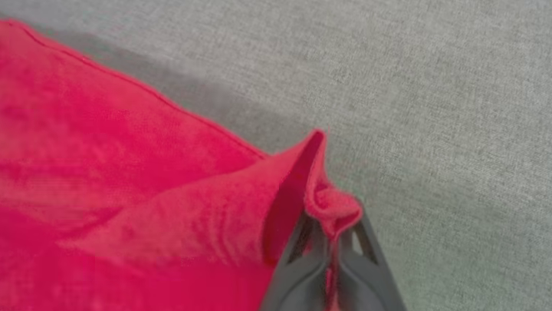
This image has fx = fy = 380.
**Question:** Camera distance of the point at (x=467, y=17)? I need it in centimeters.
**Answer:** about 20.3 cm

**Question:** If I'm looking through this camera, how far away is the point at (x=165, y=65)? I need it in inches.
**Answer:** about 7.9 in

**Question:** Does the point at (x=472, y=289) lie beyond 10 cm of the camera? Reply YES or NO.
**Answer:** YES

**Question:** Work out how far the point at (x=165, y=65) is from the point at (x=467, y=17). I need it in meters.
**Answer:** about 0.169 m

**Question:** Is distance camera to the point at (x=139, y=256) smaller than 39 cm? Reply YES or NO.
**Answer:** YES

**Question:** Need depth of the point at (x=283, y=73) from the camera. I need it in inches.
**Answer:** about 7.7 in

